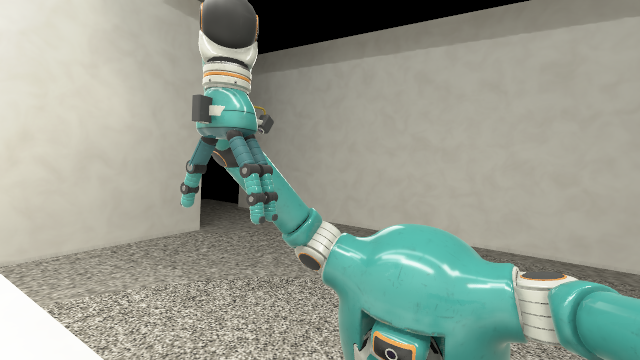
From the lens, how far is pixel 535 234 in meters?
4.667

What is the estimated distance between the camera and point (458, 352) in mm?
511

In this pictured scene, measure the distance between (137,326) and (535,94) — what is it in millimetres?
6048

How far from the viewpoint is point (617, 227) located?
417.3cm

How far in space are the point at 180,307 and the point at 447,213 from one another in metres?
4.636

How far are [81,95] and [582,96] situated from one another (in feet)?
23.208

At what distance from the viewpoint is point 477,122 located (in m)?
5.068

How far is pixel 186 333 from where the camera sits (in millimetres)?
2106

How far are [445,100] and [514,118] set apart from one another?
1.164 meters

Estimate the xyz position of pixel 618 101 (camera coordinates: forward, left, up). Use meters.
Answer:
(4.150, -4.362, 1.147)

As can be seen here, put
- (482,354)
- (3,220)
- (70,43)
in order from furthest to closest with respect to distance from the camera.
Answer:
(70,43) > (3,220) > (482,354)

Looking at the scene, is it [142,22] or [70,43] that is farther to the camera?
[142,22]

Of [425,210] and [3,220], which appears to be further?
[425,210]

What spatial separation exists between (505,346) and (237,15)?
2.392 feet

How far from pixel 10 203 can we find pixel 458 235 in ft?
20.907

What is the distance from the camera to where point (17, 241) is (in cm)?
318.4

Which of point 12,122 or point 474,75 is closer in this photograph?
point 12,122

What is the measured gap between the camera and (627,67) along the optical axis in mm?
4098

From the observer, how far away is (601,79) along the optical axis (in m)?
4.239

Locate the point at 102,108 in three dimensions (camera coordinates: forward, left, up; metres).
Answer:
(3.784, 2.898, 0.953)

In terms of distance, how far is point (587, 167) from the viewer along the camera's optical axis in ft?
14.211

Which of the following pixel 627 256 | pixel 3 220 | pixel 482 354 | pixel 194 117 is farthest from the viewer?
pixel 627 256

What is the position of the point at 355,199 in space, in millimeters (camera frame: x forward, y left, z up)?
(6287, -786, -432)
